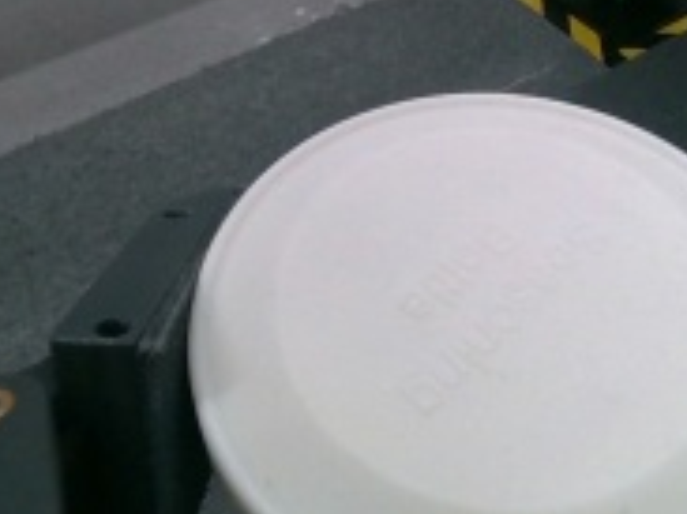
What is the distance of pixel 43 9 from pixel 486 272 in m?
2.100

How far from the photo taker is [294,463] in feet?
0.251

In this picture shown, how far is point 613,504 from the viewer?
0.236 ft

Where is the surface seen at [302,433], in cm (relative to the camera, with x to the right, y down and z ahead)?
(-0.4, 1.6, 7.8)

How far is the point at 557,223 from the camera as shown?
0.090 m

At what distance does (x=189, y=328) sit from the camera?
0.283ft

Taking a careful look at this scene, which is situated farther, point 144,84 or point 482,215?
point 144,84

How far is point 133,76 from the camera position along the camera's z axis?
1780mm

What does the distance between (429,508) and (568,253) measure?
3.2 centimetres

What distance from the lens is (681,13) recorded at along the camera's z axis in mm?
1483

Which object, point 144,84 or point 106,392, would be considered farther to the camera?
point 144,84

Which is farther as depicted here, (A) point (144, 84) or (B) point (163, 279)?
(A) point (144, 84)

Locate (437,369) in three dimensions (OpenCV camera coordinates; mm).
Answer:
(9, 11, 80)

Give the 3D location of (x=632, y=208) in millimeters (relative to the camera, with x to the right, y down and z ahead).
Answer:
(33, -6, 91)

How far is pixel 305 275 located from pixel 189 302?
12mm

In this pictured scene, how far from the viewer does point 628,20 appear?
149.1 cm

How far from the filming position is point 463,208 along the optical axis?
0.092 m

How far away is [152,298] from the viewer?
3.33 inches

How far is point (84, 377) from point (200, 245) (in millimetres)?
23
